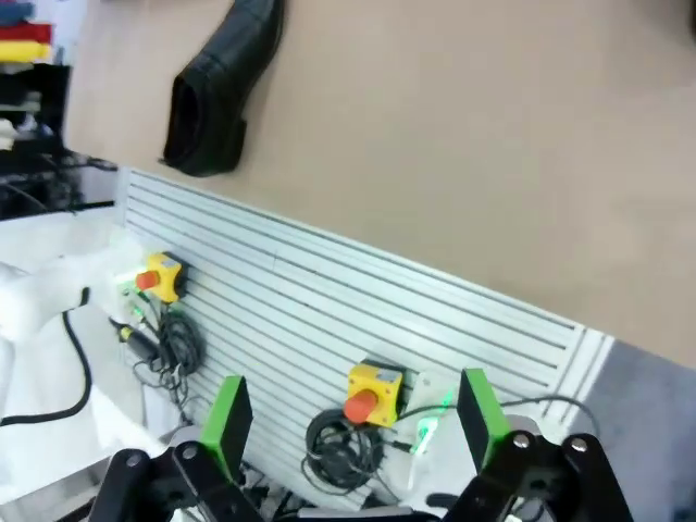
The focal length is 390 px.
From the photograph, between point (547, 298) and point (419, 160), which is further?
point (419, 160)

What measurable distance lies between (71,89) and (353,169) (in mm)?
761

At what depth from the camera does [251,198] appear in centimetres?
48.7

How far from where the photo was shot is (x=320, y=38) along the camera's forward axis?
398 millimetres

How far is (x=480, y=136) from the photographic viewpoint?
0.348 metres

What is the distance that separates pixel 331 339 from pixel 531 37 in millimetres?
519

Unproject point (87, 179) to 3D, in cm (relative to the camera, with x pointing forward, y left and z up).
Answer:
(233.1, 183.5, 61.8)

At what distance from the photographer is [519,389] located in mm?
509

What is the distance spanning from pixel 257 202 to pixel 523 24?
14.47 inches

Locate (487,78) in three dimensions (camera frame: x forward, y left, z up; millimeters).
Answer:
(331, -132, 179)

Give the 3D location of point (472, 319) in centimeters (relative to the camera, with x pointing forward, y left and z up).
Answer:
(52.5, -17.1, -7.1)

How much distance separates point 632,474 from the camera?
43.75 inches

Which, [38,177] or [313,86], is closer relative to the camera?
[313,86]

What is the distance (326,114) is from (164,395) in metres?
0.828

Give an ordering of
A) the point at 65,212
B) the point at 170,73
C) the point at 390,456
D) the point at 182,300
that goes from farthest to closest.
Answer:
the point at 65,212 → the point at 182,300 → the point at 390,456 → the point at 170,73

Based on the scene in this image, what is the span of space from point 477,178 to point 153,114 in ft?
1.646

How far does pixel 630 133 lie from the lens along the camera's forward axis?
0.915ft

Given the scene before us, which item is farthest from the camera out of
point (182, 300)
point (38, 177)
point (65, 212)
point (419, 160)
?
point (38, 177)

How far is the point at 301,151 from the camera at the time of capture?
44.1 cm

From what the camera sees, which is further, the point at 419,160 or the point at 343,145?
the point at 343,145

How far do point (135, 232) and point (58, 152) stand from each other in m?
2.460

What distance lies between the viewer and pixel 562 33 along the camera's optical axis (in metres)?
0.285

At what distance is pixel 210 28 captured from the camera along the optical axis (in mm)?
467
